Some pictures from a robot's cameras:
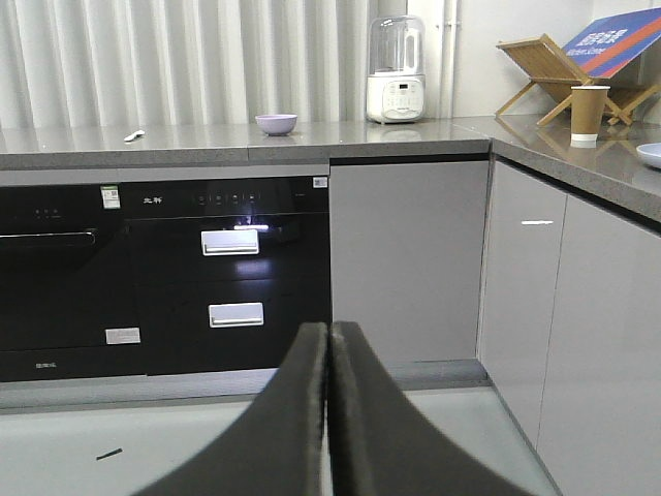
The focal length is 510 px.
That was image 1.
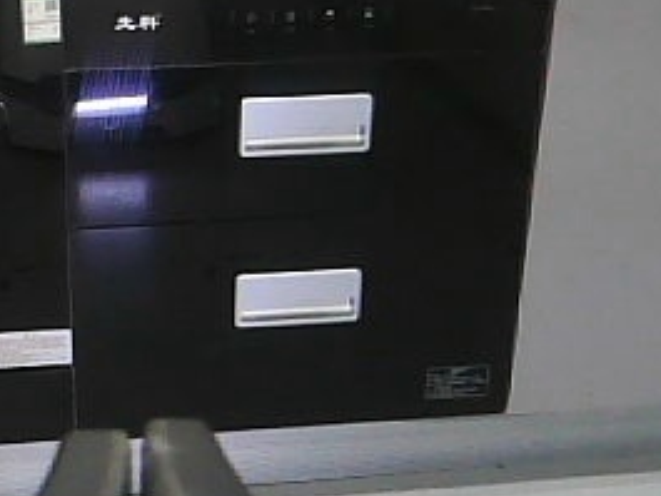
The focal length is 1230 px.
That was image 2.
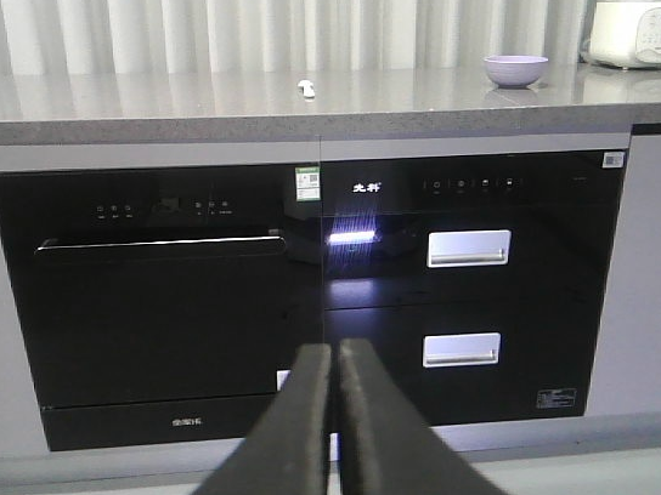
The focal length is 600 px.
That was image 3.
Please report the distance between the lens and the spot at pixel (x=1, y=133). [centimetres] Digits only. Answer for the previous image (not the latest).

141

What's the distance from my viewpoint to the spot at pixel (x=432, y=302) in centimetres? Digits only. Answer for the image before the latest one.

167

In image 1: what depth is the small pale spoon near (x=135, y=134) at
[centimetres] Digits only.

166

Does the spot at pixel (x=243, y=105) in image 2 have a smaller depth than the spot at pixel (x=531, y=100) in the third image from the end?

yes

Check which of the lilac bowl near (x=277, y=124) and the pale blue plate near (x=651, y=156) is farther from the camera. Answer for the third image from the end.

lilac bowl

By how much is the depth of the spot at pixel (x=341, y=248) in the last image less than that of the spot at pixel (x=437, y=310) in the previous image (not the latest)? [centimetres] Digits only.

50

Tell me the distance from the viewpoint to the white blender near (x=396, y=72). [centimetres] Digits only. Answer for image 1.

184

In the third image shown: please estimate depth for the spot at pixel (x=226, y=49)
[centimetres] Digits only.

163

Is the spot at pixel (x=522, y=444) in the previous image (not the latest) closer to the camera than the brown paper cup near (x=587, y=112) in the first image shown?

no

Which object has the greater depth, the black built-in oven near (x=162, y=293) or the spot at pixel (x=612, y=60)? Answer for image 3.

spot at pixel (x=612, y=60)

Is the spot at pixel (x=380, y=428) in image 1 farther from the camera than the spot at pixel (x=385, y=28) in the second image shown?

no

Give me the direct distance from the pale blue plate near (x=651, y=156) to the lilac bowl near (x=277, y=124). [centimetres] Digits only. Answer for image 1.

100

